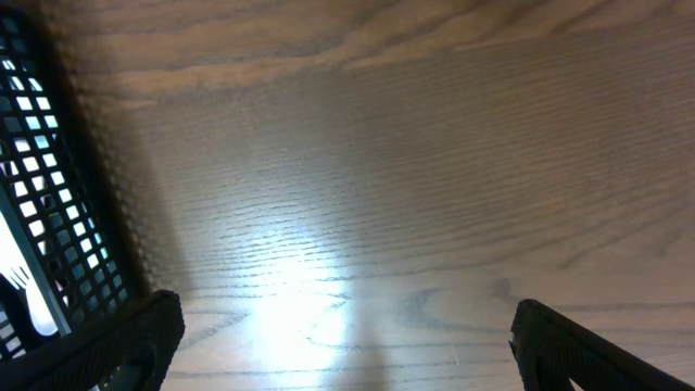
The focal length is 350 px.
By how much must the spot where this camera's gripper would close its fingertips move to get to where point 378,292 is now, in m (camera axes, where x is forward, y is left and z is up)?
(0.198, -0.029, -0.047)

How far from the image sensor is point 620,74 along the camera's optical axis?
0.803ft

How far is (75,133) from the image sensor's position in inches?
10.11

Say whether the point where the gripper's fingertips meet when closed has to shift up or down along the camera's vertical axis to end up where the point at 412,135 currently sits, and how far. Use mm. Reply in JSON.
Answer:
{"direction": "up", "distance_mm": 78}

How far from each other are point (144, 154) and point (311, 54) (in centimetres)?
14.7

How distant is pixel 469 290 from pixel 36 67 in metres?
0.36

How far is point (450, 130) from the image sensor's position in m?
0.26

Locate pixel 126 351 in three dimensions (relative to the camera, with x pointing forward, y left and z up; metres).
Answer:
(0.074, 0.046, -0.034)

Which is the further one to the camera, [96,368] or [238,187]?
[238,187]

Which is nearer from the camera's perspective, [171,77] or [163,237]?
[171,77]

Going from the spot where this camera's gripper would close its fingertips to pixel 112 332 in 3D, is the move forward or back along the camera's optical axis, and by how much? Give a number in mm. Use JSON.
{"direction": "back", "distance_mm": 22}

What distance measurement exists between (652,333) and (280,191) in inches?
13.17

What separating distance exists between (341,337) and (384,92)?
0.675 ft

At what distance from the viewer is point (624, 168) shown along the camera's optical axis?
10.29 inches

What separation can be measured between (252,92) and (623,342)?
370mm

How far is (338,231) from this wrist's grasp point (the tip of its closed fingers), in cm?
18.5

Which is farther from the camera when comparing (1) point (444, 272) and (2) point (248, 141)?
(1) point (444, 272)

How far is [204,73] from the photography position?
25.1cm

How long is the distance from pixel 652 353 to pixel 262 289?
1.115 ft

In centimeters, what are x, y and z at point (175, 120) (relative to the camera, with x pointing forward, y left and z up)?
(26.0, 12.5, 5.5)

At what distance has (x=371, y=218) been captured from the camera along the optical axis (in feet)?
0.91

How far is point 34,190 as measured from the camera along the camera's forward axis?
21.3 centimetres

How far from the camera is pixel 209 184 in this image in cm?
27.2

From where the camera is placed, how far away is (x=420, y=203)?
0.892 ft

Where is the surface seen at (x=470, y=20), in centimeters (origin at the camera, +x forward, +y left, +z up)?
(23.8, -8.6, 11.8)
